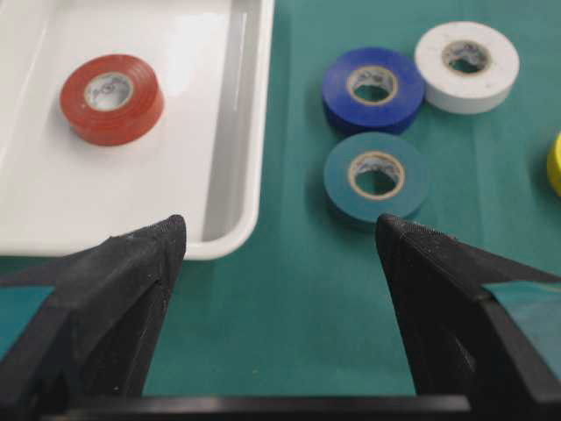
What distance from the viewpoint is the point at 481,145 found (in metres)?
0.401

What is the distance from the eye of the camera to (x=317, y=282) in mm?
359

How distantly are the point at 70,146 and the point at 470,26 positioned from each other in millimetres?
320

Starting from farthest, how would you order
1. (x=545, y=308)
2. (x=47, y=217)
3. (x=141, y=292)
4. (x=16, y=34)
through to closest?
(x=16, y=34)
(x=47, y=217)
(x=141, y=292)
(x=545, y=308)

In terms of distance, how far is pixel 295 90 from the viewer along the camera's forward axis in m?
0.434

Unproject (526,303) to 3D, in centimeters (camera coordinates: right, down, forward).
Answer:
(4.4, 1.7, 9.5)

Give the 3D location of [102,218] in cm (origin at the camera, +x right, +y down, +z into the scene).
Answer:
(-11.9, 0.9, 38.9)

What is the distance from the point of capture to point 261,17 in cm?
41.3

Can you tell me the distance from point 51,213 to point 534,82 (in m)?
0.372

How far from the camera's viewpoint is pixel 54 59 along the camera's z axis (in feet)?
1.511

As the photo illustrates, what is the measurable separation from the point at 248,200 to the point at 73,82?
0.179 metres

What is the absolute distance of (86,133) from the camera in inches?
15.93

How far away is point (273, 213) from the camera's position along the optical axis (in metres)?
0.385

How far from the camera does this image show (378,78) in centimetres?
42.4

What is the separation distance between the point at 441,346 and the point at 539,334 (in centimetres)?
4.0

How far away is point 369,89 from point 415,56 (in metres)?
0.042

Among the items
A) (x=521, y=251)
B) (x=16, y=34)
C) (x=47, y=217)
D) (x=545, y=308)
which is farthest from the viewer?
(x=16, y=34)

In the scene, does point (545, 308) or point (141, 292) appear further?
point (141, 292)

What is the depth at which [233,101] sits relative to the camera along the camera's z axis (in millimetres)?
431

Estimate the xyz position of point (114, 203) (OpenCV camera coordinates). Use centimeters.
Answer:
(-11.2, -0.2, 39.4)

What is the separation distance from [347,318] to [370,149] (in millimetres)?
117

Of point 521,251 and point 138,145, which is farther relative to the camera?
point 138,145

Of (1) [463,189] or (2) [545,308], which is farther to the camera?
(1) [463,189]
